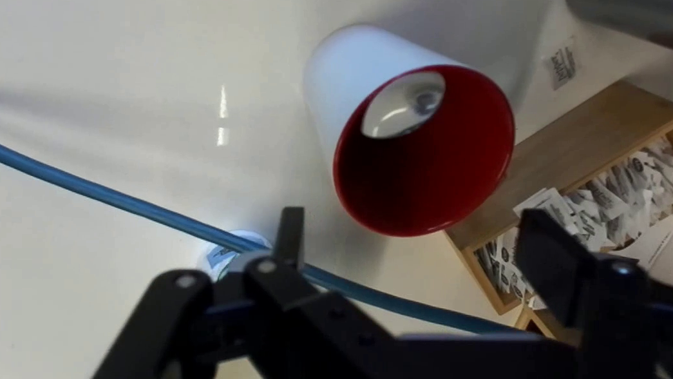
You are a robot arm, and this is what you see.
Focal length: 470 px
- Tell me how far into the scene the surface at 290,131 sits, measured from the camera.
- 32.0 cm
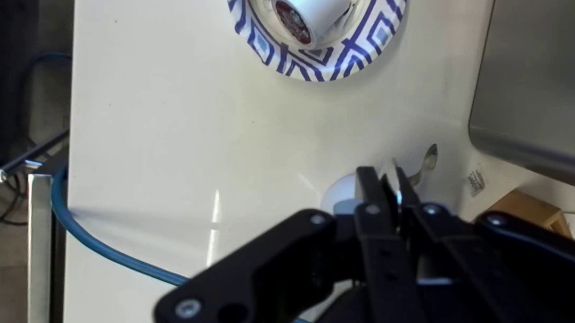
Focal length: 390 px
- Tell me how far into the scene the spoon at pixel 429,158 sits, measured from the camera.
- 40.2 cm
